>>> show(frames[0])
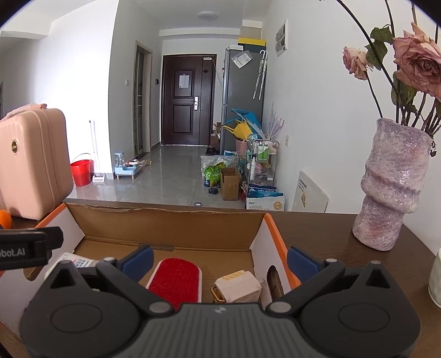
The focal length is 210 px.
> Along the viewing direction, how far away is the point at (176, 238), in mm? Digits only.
297
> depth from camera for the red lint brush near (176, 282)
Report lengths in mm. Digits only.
185
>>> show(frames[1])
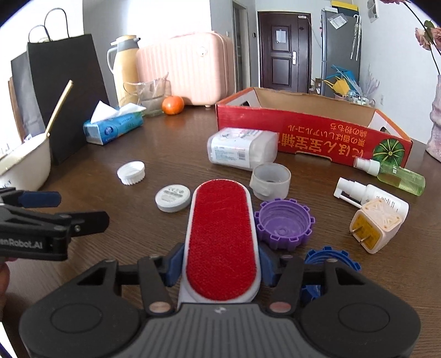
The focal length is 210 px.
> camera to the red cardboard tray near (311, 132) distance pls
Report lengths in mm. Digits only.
269
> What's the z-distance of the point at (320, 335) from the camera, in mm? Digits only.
41
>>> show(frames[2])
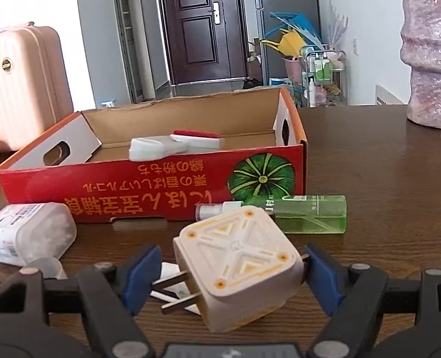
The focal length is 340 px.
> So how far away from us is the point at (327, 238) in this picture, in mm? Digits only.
275
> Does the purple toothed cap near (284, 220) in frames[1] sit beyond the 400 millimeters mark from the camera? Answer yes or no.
No
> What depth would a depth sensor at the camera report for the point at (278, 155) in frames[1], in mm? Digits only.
306
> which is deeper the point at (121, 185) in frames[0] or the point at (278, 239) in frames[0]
point at (121, 185) in frames[0]
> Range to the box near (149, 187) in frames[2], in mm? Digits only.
306
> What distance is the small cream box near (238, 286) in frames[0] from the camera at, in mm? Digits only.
196
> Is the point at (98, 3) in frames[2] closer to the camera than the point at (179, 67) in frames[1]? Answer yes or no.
No
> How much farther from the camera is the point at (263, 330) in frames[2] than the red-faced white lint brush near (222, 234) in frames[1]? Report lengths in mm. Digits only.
65
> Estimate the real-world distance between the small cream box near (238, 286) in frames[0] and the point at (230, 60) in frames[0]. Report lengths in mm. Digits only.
2849
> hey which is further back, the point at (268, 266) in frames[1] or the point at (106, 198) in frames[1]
point at (106, 198) in frames[1]
